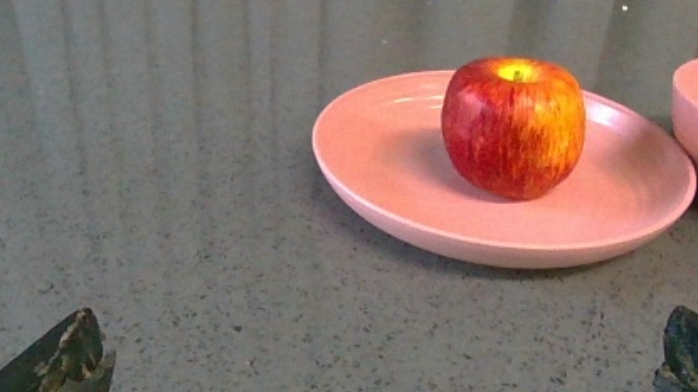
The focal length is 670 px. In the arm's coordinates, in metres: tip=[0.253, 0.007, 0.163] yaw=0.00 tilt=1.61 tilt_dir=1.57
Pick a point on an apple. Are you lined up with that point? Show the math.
Apple: at (512, 127)
Spot straight below the gripper: below the image
Gap right in the image ≈ 0.086 m
Gap up in the image ≈ 0.206 m
Image right, in the arm's axes = (cos(yaw), sin(yaw)) = (cos(0.00), sin(0.00)) = (1.000, 0.000)
Image up, in the arm's axes = (-sin(yaw), cos(yaw)) = (0.000, 1.000)
Move = gap right × image right + gap up × image up = 0.086 × (1.000, 0.000) + 0.206 × (0.000, 1.000) = (0.086, 0.206) m
Target = tip + move = (0.253, 0.007) + (0.086, 0.206) = (0.339, 0.213) m
Length of the move = √(0.086² + 0.206²) = 0.223 m
Lined up (within 0.02 m)? 0.223 ≥ 0.02, so no
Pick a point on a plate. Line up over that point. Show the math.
Plate: at (396, 175)
Spot straight below the gripper: below the image
Gap right in the image ≈ 0.040 m
Gap up in the image ≈ 0.244 m
Image right, in the arm's axes = (cos(yaw), sin(yaw)) = (cos(0.00), sin(0.00)) = (1.000, 0.000)
Image up, in the arm's axes = (-sin(yaw), cos(yaw)) = (0.000, 1.000)
Move = gap right × image right + gap up × image up = 0.040 × (1.000, 0.000) + 0.244 × (0.000, 1.000) = (0.040, 0.244) m
Target = tip + move = (0.253, 0.007) + (0.040, 0.244) = (0.293, 0.251) m
Length of the move = √(0.040² + 0.244²) = 0.247 m
Lined up before the move (within 0.02 m)? 0.247 ≥ 0.02, so no
